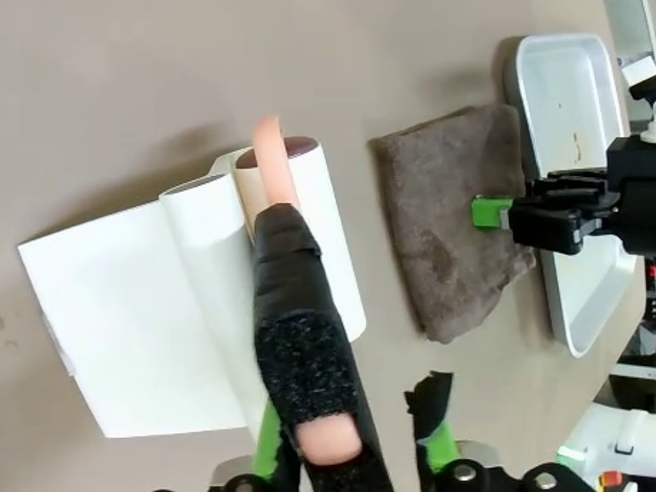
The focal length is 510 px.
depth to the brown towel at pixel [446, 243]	37 cm
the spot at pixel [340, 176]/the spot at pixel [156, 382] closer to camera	the spot at pixel [156, 382]
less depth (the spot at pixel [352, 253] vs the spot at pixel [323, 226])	the spot at pixel [323, 226]
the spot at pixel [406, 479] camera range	38 cm
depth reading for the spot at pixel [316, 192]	24 cm
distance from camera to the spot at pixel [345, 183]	34 cm
